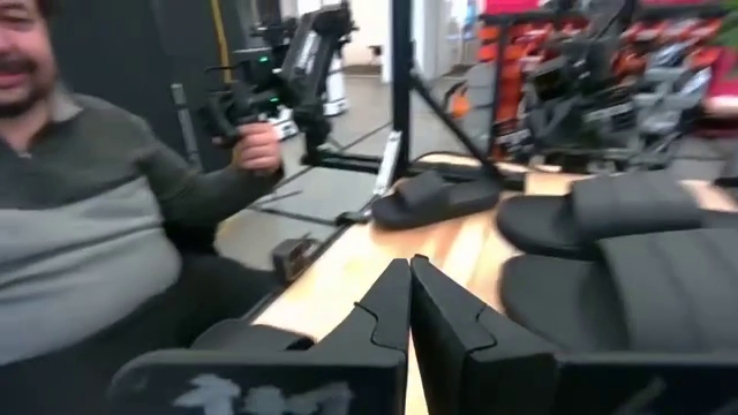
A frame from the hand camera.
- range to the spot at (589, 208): 271 mm
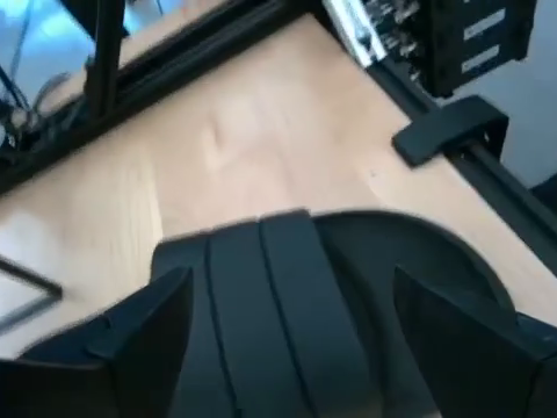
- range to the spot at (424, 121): 228 mm
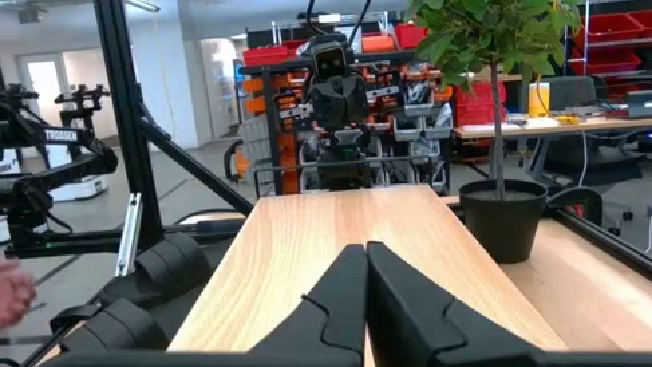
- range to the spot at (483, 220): 590 mm
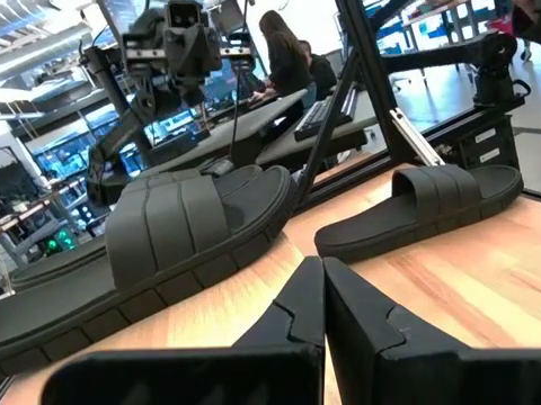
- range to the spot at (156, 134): 1184 mm
